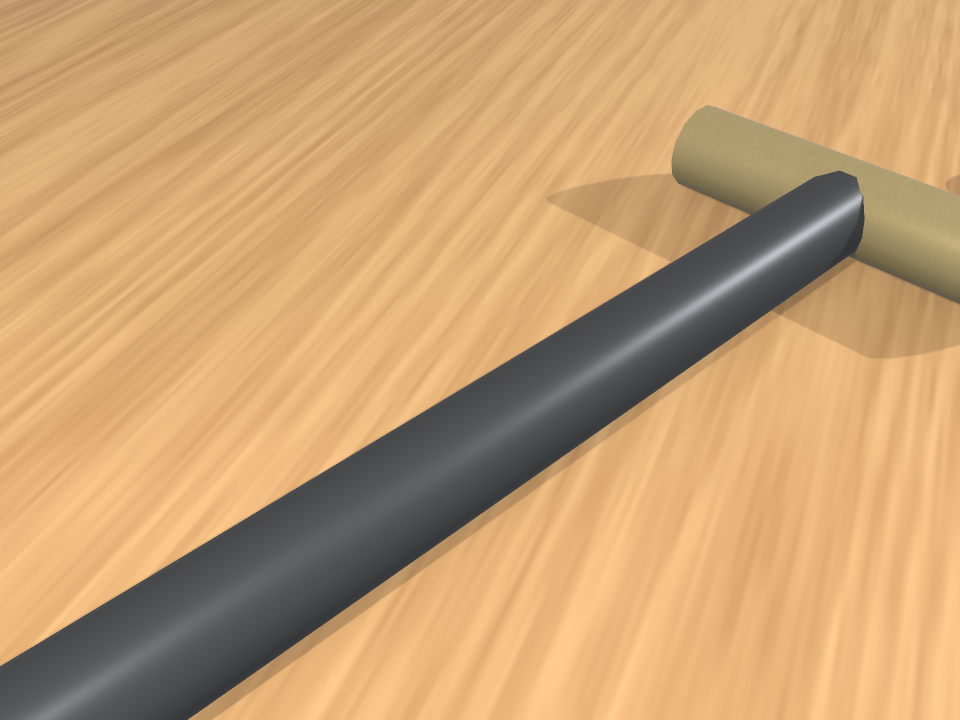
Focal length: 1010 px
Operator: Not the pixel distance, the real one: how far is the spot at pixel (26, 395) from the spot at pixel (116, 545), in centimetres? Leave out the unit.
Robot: 6.2
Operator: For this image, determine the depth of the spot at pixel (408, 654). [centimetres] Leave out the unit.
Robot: 19.2
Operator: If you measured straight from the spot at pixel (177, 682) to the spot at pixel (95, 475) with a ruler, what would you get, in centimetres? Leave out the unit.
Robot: 7.9
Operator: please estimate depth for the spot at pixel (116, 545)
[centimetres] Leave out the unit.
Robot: 21.4
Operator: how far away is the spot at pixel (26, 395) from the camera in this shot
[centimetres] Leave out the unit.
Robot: 25.3
